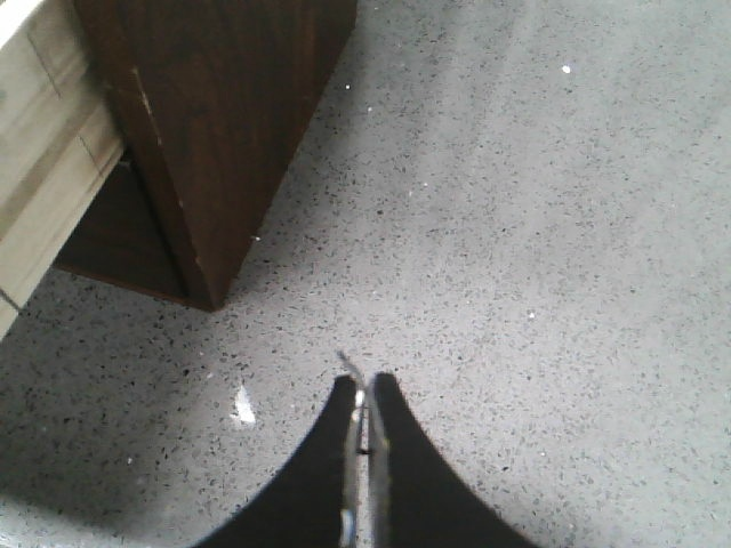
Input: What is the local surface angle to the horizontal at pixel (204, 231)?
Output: about 88°
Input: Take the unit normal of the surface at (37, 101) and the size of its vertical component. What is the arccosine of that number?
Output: about 89°
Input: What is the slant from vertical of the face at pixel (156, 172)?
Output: about 1°
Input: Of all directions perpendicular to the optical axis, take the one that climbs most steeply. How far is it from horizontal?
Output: about 31°
